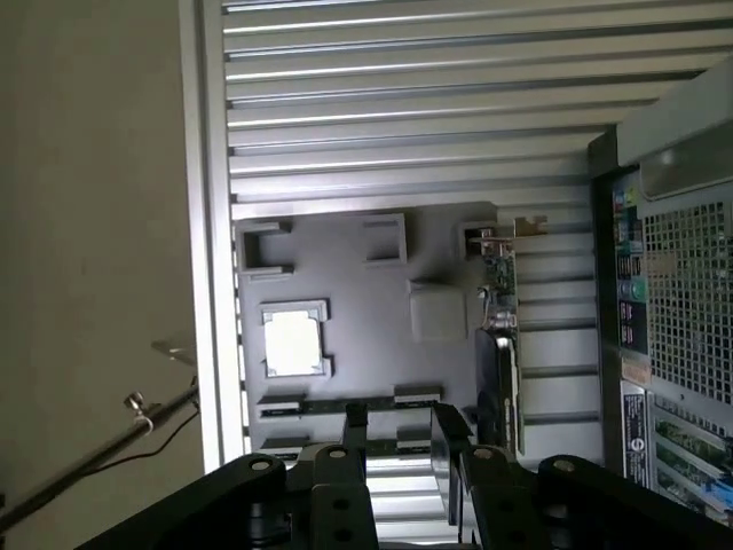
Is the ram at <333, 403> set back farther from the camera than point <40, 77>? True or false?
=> False
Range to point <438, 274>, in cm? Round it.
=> 37
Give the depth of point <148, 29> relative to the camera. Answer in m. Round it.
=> 1.25
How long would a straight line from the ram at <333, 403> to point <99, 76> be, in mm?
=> 1336
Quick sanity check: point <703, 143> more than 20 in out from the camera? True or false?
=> False
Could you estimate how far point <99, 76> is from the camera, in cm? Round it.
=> 126
